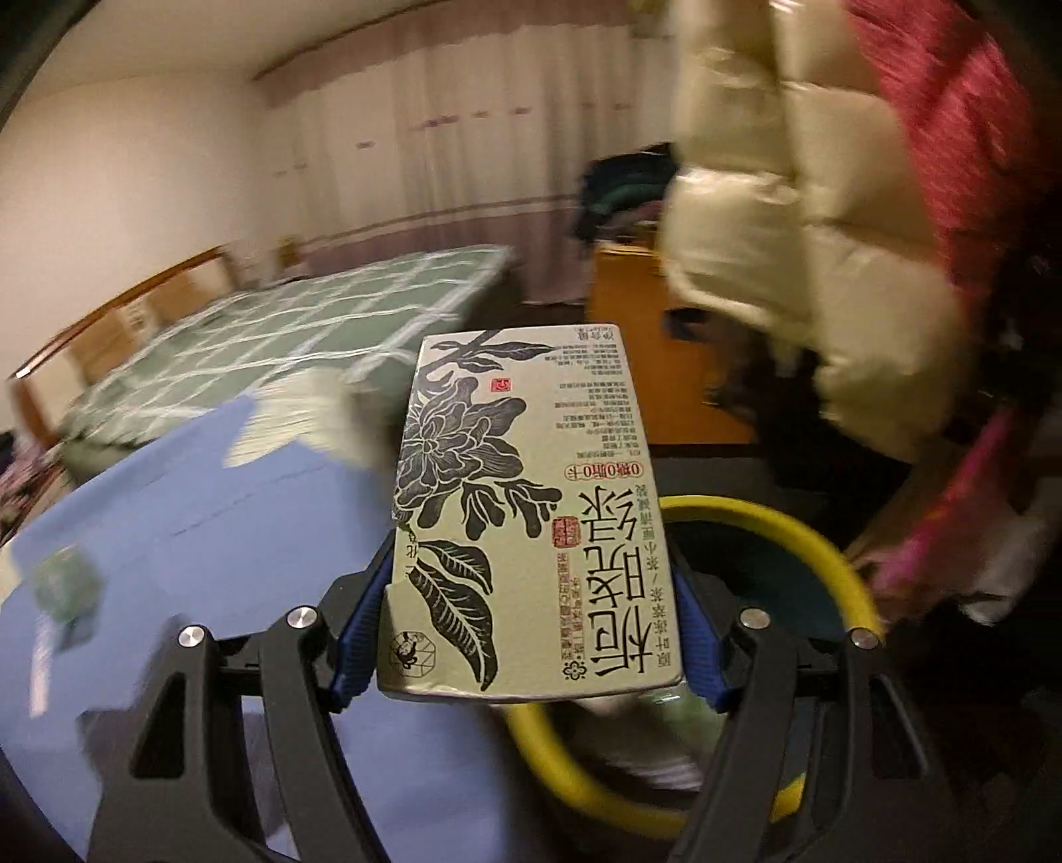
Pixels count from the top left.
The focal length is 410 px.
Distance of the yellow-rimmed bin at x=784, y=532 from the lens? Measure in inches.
approximately 9.6in
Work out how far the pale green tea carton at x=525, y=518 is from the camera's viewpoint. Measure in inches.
approximately 4.0in
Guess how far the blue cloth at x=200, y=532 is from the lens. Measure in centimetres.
approximately 22.2cm
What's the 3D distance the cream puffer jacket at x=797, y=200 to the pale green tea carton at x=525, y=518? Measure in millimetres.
approximately 236mm
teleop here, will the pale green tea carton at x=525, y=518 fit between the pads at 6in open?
yes
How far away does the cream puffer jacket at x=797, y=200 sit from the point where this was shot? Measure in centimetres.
approximately 17.1cm
